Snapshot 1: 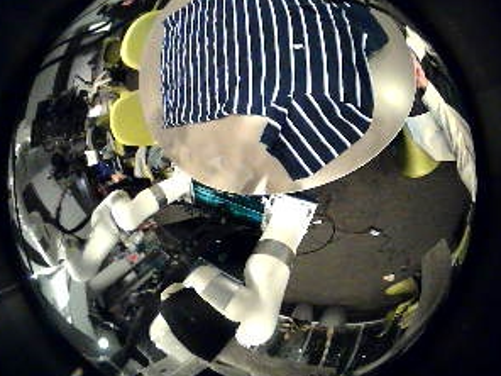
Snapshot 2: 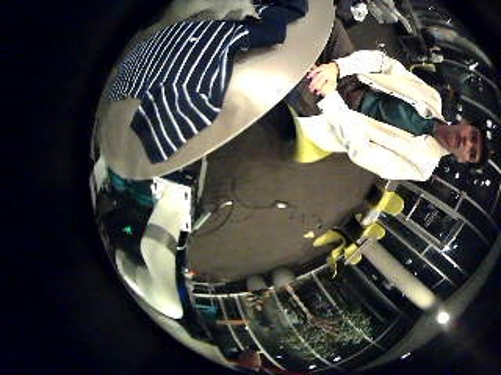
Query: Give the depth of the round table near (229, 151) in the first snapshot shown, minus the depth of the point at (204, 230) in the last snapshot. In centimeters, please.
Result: -70.3 centimetres
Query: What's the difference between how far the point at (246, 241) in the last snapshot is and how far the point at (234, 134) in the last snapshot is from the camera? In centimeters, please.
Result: Around 113.3 centimetres
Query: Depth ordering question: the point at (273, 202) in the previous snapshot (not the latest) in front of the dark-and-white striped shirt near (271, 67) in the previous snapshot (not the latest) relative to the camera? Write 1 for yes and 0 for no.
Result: 0
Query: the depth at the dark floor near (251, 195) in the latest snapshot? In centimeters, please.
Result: Around 112.4 centimetres
